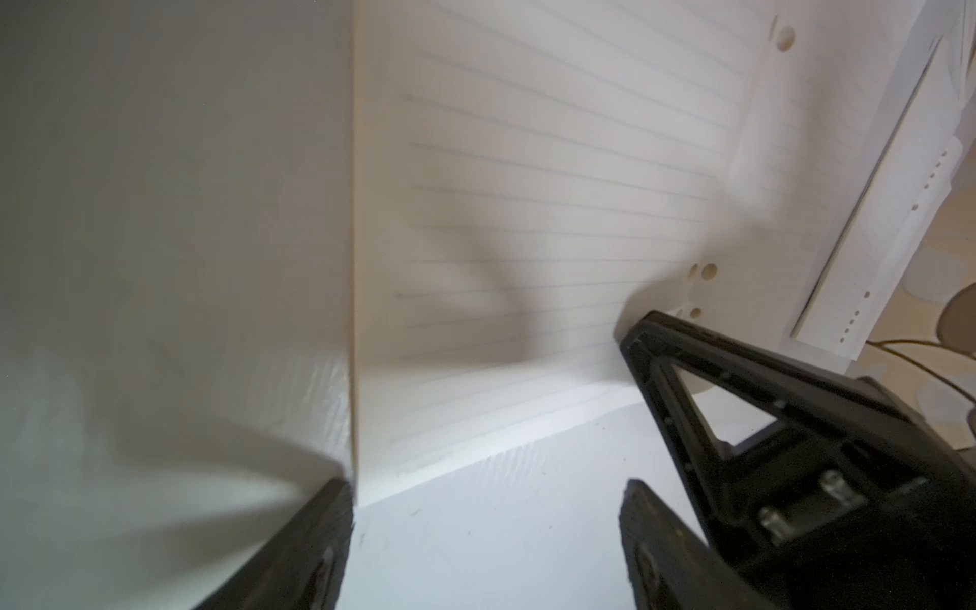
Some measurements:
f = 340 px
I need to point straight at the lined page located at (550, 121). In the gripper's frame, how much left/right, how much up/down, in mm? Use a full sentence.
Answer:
The alignment correction needed for the lined page located at (550, 121) in the gripper frame is 17 mm right and 88 mm up.
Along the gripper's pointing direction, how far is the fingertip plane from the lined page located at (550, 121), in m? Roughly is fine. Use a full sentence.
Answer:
Depth-wise, along the approach, the lined page located at (550, 121) lies in front of the fingers by 0.04 m.
